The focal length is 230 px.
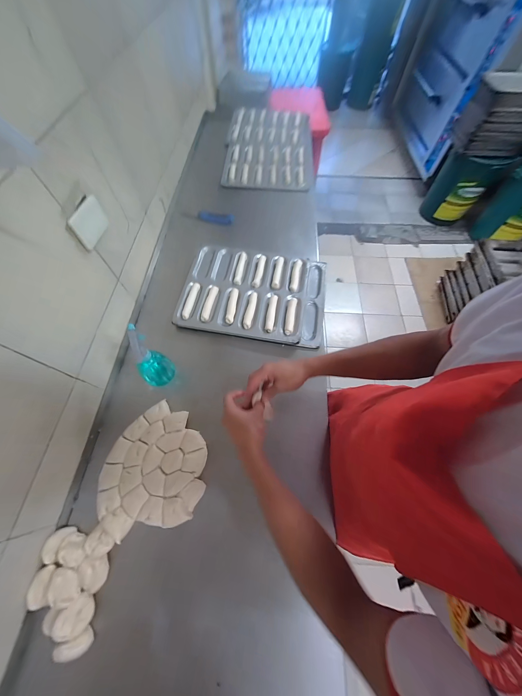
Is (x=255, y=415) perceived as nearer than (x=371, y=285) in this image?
Yes

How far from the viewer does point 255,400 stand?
47.7 centimetres

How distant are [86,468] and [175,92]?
1856 millimetres

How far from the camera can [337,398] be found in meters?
0.693

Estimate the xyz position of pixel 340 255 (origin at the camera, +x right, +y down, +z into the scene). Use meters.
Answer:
(0.679, -0.793, 1.967)

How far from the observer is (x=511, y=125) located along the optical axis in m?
1.475

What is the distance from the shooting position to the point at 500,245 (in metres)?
1.376

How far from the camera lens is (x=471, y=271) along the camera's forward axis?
1.524 metres

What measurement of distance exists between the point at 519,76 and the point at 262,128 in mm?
1722

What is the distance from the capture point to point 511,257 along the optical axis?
4.392ft

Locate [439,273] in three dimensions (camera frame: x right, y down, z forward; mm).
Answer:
(1469, -616, 1889)

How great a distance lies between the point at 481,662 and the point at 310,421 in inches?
18.32

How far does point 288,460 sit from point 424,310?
1767 mm

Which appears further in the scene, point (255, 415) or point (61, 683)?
point (61, 683)

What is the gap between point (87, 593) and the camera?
0.456 m

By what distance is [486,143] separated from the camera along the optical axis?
1553 millimetres

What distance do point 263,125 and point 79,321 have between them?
142.5 centimetres

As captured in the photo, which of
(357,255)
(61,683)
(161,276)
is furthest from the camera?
(357,255)

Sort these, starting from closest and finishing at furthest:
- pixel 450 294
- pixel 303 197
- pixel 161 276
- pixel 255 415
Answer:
pixel 255 415 < pixel 161 276 < pixel 303 197 < pixel 450 294

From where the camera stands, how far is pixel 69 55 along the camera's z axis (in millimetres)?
480

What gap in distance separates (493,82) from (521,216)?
0.902m

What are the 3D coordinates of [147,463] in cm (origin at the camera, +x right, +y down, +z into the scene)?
(-27.7, 28.0, 55.8)

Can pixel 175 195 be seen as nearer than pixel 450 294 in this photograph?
Yes
